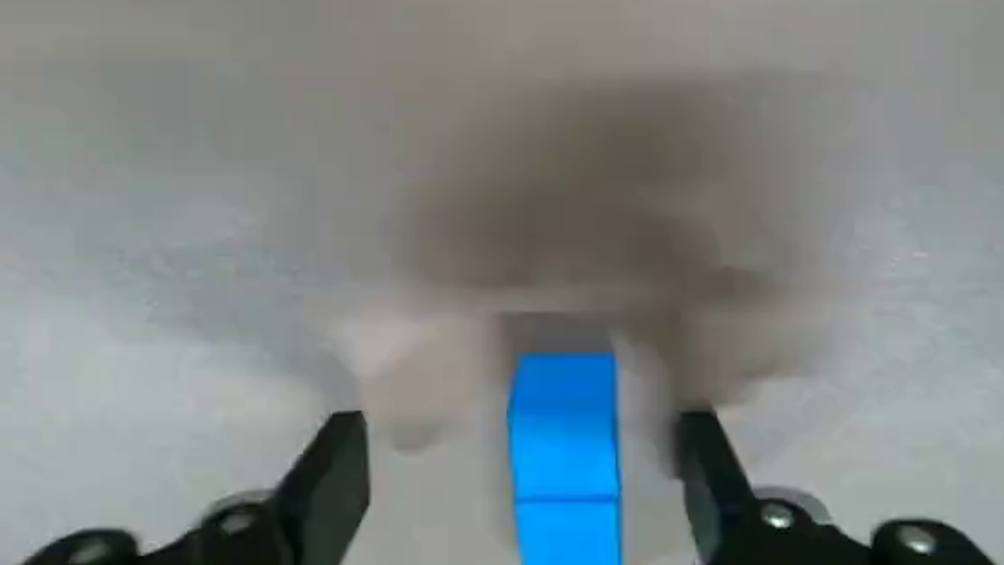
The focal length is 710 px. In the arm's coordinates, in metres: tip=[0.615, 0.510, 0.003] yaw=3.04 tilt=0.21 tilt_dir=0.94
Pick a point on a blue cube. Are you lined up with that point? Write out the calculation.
Blue cube: at (567, 444)
Spot straight below the gripper: (528, 427)
Gap right in the image ≈ 0.012 m
Gap up in the image ≈ 0.018 m, after correcting for the viewing angle (in raw pixels, the point is below the landing spot)
Image right, in the arm's axes = (cos(yaw), sin(yaw)) = (cos(3.04), sin(3.04)) = (-0.995, 0.101)
Image up, in the arm's axes = (-sin(yaw), cos(yaw)) = (-0.101, -0.995)
Move = gap right · image right + gap up · image up = 0.012 · (-0.995, 0.101) + 0.018 · (-0.101, -0.995) = (-0.014, -0.017) m
Goal = tip + move = (0.615, 0.510) + (-0.014, -0.017) = (0.601, 0.493) m
Distance to move = √((-0.014)² + (-0.017)²) = 0.022 m
Lined up (within 0.02 m)? 0.022 ≥ 0.02, so no
